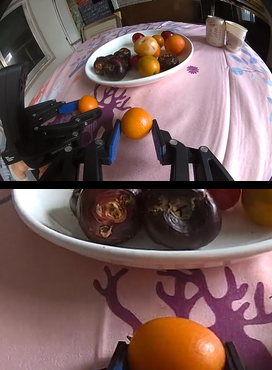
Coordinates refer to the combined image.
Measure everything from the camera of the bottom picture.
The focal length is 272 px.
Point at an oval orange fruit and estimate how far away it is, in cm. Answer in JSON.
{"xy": [177, 359], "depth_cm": 9.8}
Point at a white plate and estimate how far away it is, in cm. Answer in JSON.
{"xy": [46, 200], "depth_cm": 18.8}
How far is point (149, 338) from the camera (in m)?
0.10
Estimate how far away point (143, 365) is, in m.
0.10
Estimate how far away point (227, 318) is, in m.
0.14
